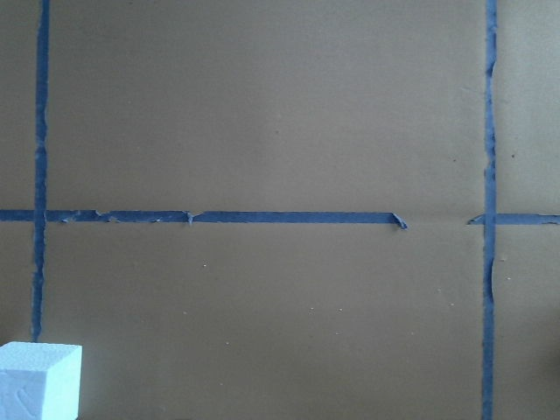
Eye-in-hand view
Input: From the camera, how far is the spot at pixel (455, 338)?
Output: 36.0cm
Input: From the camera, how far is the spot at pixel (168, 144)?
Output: 35.0cm
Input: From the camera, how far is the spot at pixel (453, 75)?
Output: 36.5cm
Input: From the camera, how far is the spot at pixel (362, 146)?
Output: 35.9cm
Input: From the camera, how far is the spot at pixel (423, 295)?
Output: 35.9cm
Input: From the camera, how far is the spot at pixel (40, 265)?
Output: 34.3cm
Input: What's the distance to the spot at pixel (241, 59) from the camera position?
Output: 35.5cm
